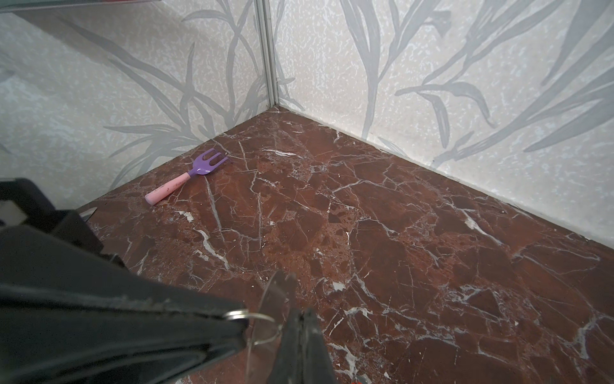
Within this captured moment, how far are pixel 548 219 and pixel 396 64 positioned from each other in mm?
434

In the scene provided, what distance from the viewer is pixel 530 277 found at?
0.37 metres

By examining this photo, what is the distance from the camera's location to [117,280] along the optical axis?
0.213ft

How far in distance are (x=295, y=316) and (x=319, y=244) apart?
33.1 cm

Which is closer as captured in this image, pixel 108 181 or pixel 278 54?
pixel 108 181

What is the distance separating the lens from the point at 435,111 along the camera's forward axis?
0.51 m

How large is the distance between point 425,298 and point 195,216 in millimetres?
455

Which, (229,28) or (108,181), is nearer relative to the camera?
(108,181)

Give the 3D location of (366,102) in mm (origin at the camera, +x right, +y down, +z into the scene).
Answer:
(163, -234, 614)

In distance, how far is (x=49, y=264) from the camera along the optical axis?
60 mm

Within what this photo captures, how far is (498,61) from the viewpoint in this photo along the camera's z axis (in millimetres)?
408

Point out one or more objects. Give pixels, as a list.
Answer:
- keyring (238, 314)

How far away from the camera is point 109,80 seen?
48.4cm

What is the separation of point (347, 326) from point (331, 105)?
0.58 m

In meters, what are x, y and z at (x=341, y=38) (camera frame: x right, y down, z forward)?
(0.087, -0.373, 0.569)

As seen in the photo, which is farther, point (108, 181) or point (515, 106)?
point (108, 181)

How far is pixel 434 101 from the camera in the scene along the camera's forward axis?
1.653ft

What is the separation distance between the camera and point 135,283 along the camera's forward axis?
6.6 cm
